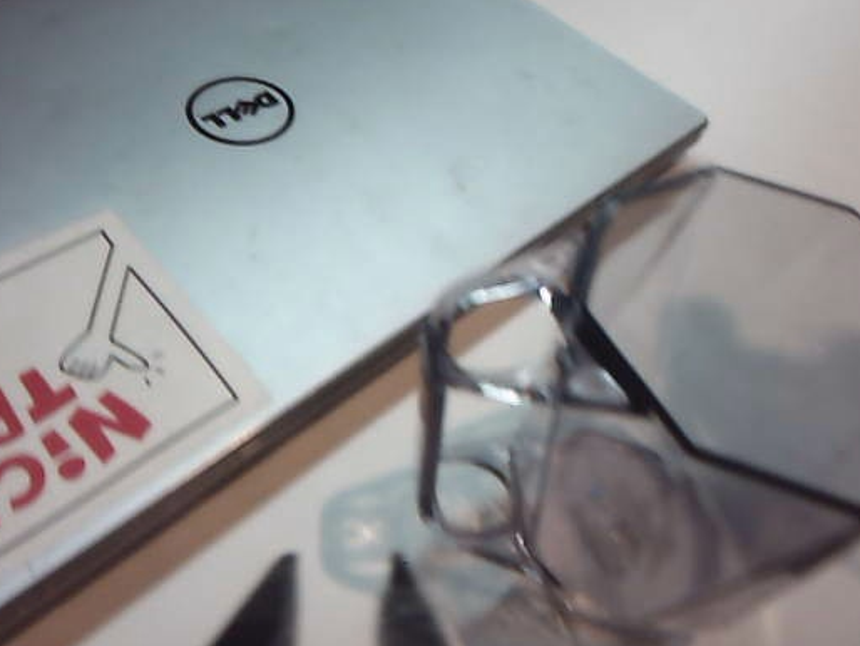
Would telling the robot to swing its gripper leftward in the camera frame send it toward it or away from it, with respect to the laptop?

Toward it.

If only the right half of the picture were kept, would the laptop be cropped out?

Yes.

